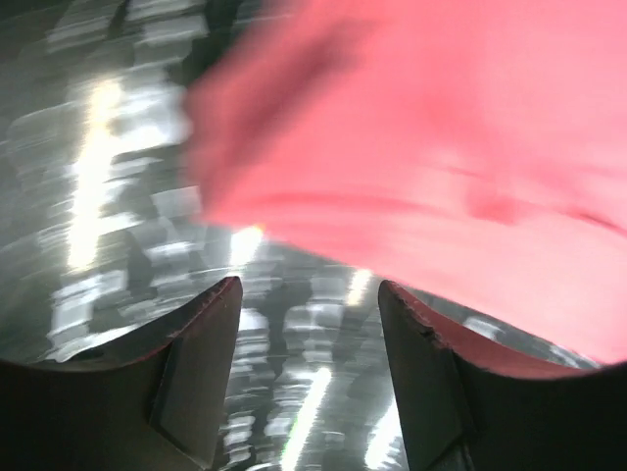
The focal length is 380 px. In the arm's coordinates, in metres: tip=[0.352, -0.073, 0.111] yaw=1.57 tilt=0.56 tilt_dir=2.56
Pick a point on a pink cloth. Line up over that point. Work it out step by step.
Pink cloth: pixel (434, 146)
Going straight down, the gripper lands at: (259, 210)
Error right in the picture ≈ 0.115 m
Error up in the picture ≈ 0.036 m
Picture right, in the arm's axes = (cos(yaw), sin(yaw)) = (cos(1.57), sin(1.57)) = (0.001, 1.000)
Picture up, in the arm's axes = (-sin(yaw), cos(yaw)) = (-1.000, 0.001)
Move = error right × picture right + error up × picture up = 0.115 × (0.001, 1.000) + 0.036 × (-1.000, 0.001) = (-0.036, 0.115) m
Target = tip + move = (0.352, -0.073) + (-0.036, 0.115) = (0.316, 0.042) m
Distance to move = √((-0.036)² + 0.115²) = 0.121 m
Lined up already (within 0.02 m)? 0.121 ≥ 0.02, so no
